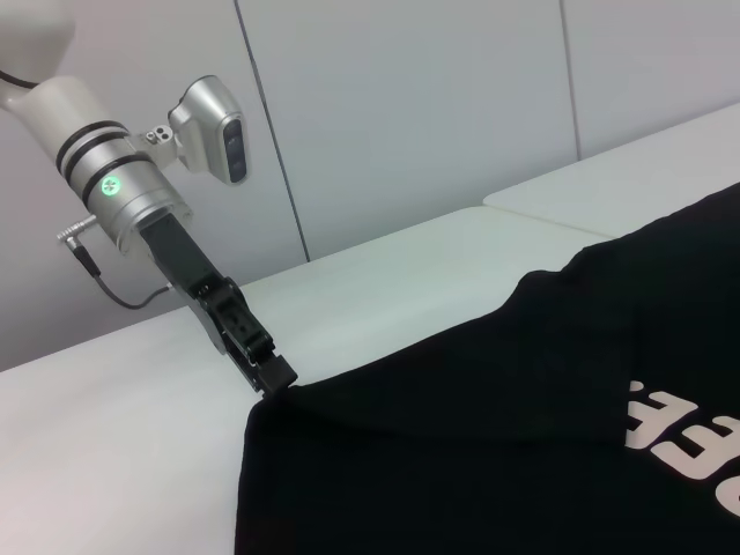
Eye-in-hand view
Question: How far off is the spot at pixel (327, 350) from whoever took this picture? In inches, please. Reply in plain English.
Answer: It's 22.7 in away.

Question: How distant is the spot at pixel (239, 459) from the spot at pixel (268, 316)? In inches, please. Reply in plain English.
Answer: 9.5 in

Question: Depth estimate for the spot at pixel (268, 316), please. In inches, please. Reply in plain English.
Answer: It's 26.8 in away.

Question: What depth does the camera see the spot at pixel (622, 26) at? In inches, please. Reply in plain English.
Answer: It's 36.7 in away.

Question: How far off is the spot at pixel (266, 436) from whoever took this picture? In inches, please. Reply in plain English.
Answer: I'd estimate 18.1 in.

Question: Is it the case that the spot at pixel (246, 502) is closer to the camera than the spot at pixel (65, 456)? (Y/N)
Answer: Y

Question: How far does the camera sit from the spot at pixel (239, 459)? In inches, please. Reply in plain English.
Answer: The depth is 17.9 in.

